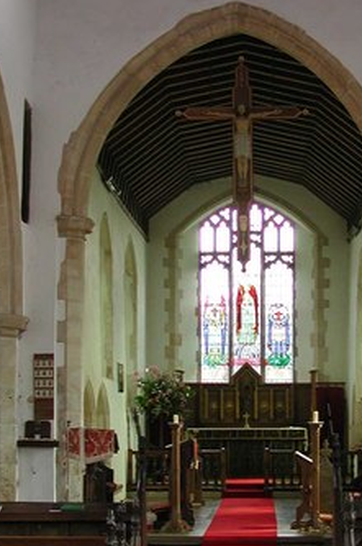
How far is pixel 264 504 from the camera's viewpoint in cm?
1645

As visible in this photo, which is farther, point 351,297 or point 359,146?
point 351,297

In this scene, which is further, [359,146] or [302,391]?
[302,391]

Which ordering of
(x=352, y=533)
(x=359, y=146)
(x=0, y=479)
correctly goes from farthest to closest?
(x=359, y=146) > (x=0, y=479) > (x=352, y=533)

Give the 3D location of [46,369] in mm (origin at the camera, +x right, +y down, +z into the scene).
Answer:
(-1491, 1076, 12828)

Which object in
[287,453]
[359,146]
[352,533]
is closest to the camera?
[352,533]

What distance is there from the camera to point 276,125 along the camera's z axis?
708 inches

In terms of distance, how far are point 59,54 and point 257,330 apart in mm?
10425

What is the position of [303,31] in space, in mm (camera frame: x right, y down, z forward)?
(1418, -2770, 13353)

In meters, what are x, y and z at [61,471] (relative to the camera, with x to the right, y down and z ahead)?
(-1.31, 2.18, 12.62)

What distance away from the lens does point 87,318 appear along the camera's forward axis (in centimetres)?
1544

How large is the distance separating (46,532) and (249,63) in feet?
30.2

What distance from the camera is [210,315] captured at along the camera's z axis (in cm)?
2302

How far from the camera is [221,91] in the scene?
54.4ft

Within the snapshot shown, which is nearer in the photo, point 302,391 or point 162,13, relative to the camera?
point 162,13

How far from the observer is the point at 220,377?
22723mm

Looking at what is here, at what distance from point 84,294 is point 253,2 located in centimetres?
388

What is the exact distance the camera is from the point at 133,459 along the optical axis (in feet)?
64.7

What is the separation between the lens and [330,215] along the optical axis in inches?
892

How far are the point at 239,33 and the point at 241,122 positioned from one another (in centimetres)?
156

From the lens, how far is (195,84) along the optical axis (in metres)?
16.0

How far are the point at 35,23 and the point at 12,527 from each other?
7603mm

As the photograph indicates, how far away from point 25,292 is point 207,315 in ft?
34.2
